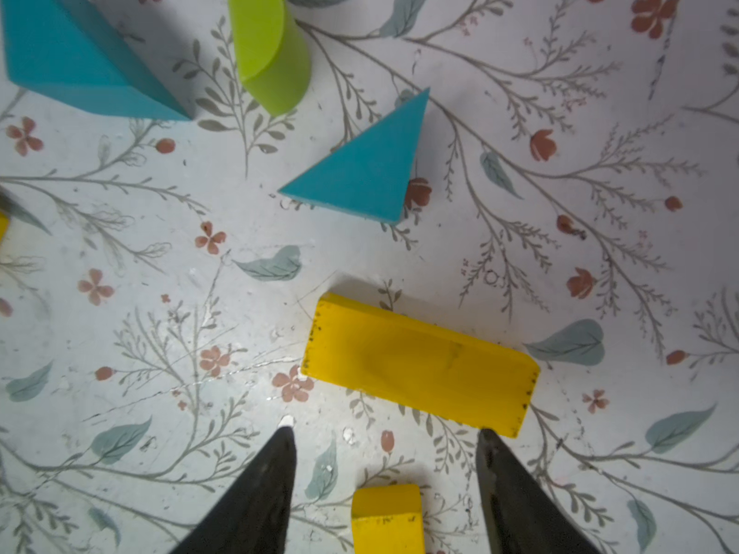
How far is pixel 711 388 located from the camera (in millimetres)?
129

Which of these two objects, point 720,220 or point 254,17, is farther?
point 720,220

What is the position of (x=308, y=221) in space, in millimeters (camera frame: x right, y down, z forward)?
(-25, -22, 131)

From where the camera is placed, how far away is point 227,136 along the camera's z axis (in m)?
0.129

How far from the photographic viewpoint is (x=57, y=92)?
0.357 ft

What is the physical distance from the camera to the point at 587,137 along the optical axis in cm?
12.0

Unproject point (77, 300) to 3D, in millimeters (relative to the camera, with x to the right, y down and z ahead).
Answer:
(-126, 10, 142)

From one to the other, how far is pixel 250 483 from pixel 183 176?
11.3 centimetres

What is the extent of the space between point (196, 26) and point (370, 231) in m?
0.101

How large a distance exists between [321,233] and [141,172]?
0.078 metres

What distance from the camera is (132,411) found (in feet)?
0.481

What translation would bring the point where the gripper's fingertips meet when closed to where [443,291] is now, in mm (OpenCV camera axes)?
(26, -44, 36)

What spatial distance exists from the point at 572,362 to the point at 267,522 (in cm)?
12.7

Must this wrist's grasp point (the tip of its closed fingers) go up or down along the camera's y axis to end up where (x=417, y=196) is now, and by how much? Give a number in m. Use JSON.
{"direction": "up", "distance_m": 0.080}

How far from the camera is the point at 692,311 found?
125 mm

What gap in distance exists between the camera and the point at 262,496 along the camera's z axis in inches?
2.91

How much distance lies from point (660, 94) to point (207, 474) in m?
0.245

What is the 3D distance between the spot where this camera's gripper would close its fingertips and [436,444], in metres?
0.055

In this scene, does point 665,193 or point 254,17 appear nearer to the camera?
point 254,17

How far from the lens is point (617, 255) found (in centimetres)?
12.5

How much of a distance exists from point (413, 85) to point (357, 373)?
10.8cm

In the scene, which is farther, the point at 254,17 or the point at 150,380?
the point at 150,380

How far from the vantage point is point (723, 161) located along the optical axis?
0.117 m

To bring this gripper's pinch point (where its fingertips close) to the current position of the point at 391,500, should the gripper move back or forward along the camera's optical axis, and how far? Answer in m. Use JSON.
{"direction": "forward", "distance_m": 0.040}

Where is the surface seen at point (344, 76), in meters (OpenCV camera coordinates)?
(-0.010, -0.074, 0.124)
